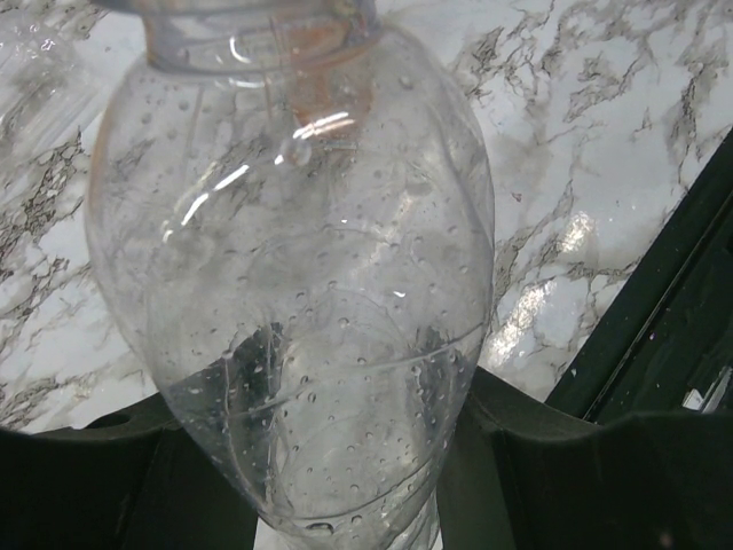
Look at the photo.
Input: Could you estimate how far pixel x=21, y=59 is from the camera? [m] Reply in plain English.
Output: Somewhere near 0.366 meters.
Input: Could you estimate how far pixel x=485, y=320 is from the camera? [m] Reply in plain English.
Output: Somewhere near 0.345 meters.
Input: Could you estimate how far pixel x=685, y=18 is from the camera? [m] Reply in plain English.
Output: Somewhere near 0.393 meters.
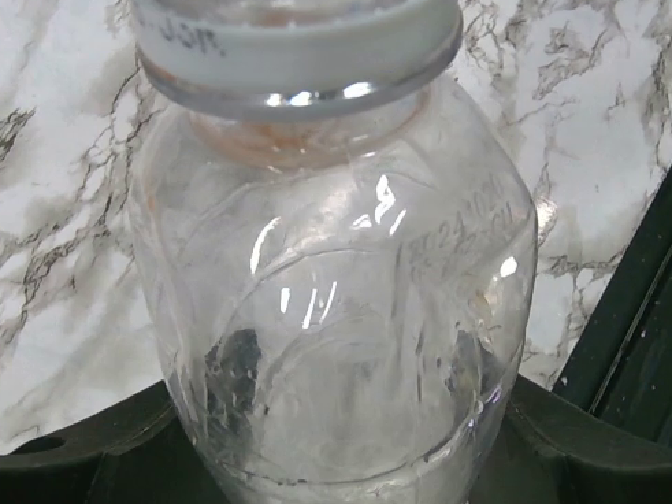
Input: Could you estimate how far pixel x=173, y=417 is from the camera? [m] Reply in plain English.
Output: Somewhere near 0.092 meters.
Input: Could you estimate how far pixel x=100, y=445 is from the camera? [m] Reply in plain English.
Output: Somewhere near 0.075 meters.
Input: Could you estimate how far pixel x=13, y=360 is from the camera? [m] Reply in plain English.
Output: Somewhere near 0.317 meters.
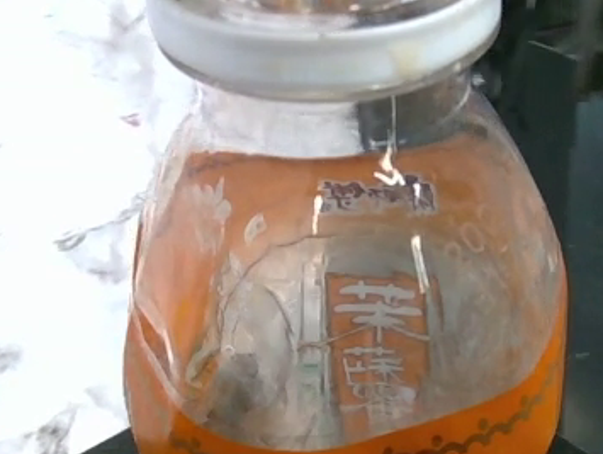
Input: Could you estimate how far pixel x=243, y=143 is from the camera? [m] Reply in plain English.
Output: Somewhere near 0.073 meters.
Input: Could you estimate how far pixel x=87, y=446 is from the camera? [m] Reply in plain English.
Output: Somewhere near 0.306 meters.
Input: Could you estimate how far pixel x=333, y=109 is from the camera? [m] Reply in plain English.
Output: Somewhere near 0.070 meters.
